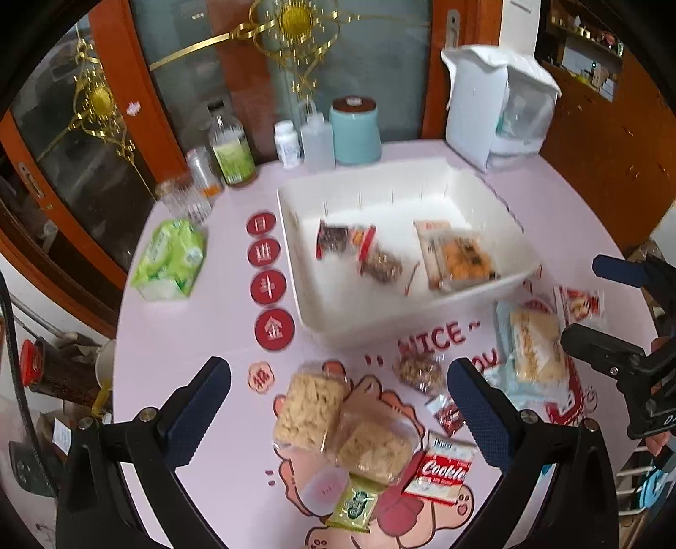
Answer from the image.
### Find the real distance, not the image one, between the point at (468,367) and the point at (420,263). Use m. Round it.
Best guess: 0.29 m.

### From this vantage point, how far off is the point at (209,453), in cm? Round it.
The depth is 25 cm.

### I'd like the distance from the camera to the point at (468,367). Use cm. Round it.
Its depth is about 9 cm.

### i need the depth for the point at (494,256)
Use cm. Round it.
Depth: 36 cm.

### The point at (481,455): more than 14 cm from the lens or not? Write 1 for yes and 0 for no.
1

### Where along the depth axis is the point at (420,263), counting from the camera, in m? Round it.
I'd estimate 0.37 m.

